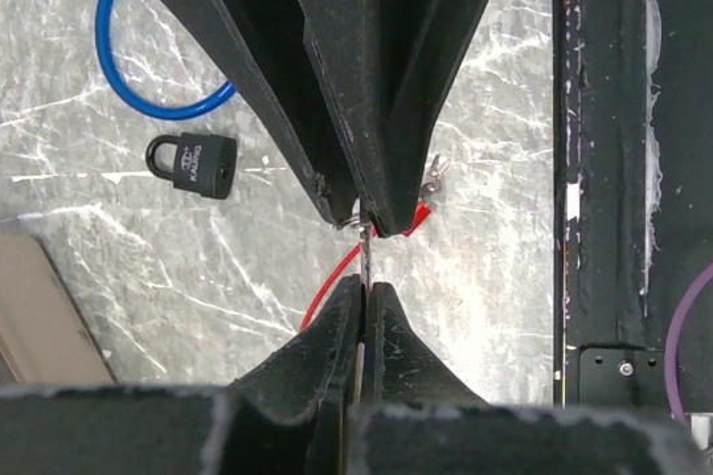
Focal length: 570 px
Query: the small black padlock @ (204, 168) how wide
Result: 5.1cm.
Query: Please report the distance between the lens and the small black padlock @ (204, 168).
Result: 50.9cm.
